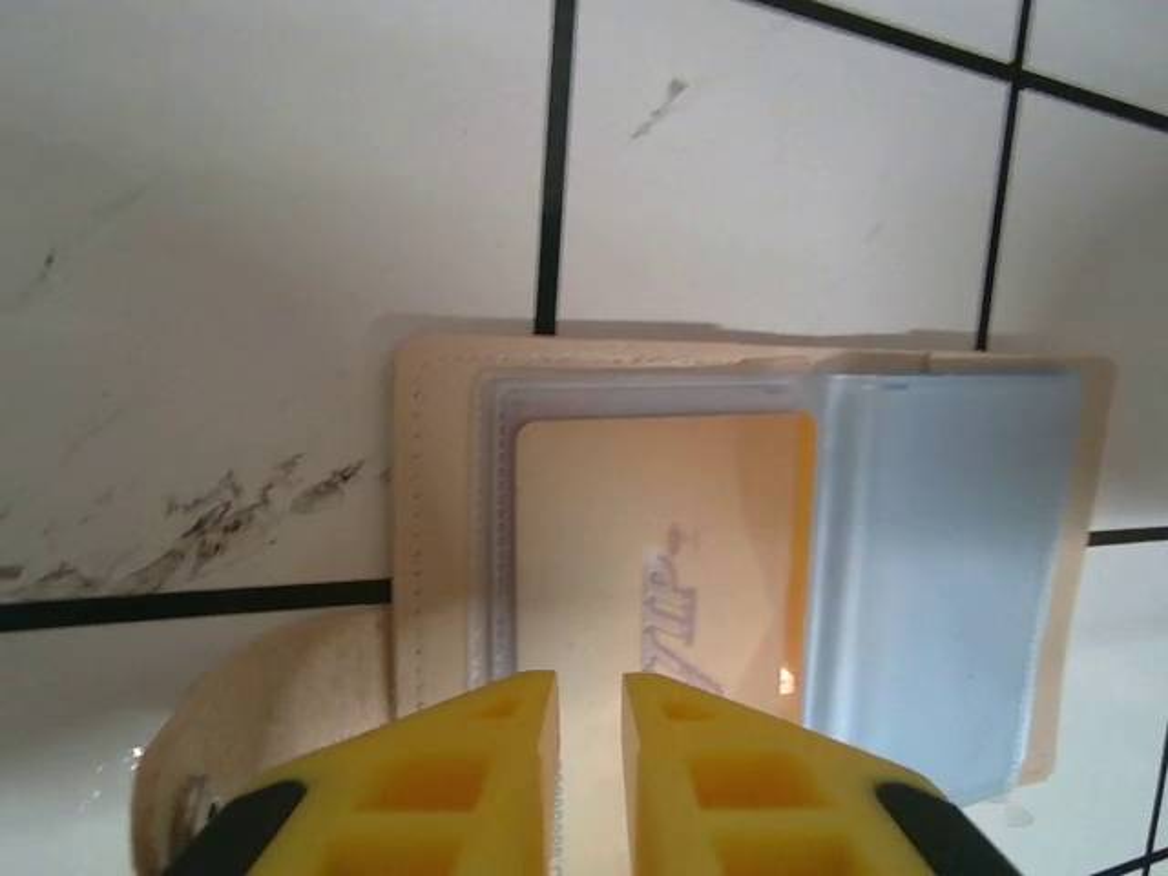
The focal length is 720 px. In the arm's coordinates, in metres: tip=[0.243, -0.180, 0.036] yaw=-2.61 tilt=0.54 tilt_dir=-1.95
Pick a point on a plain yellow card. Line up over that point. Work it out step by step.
Plain yellow card: at (663, 528)
Going straight down, the gripper lands at: (525, 638)
Offset right in the picture ≈ 0.024 m
Offset up in the picture ≈ 0.015 m
Picture right, in the arm's axes = (cos(yaw), sin(yaw)) = (cos(-2.61), sin(-2.61)) = (-0.862, -0.507)
Picture up, in the arm's axes = (-sin(yaw), cos(yaw)) = (0.507, -0.862)
Move = offset right × picture right + offset up × picture up = 0.024 × (-0.862, -0.507) + 0.015 × (0.507, -0.862) = (-0.013, -0.025) m
New position = tip + move = (0.243, -0.180) + (-0.013, -0.025) = (0.230, -0.205) m
Distance to move = √((-0.013)² + (-0.025)²) = 0.028 m
Lined up before the move (within 0.02 m)? 0.028 ≥ 0.02, so no
